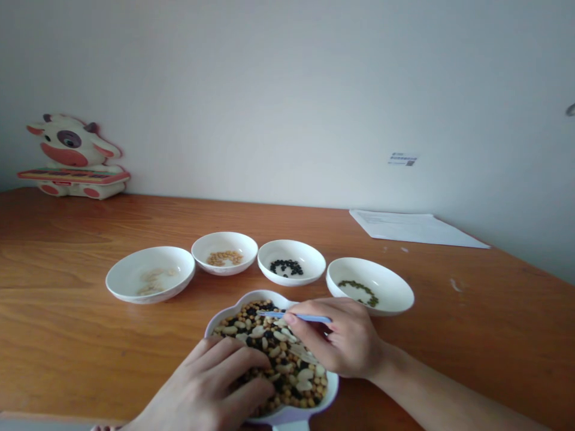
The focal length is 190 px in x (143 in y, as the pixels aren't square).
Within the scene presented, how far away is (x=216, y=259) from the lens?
350mm

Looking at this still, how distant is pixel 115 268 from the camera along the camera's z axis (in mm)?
237

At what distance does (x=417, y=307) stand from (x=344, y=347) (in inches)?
8.89

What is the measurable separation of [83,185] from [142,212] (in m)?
0.23

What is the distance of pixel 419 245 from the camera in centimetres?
55.5

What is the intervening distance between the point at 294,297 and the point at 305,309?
0.13m

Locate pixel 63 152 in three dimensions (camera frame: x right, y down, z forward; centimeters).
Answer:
(-63.9, -24.0, 42.3)

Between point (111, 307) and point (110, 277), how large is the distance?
0.06 meters

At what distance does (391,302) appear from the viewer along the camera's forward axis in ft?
1.04

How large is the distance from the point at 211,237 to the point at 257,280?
0.14 metres

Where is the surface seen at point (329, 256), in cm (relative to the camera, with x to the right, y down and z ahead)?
(8.8, 12.2, 43.8)

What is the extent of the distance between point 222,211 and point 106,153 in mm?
426

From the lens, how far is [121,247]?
1.139 ft

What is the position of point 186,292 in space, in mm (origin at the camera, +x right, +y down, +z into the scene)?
(-169, 170, 286)

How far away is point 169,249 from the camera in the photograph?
293 millimetres

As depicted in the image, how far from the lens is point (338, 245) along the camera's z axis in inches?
19.44

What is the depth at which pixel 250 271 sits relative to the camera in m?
0.36

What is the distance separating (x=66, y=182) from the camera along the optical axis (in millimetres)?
448
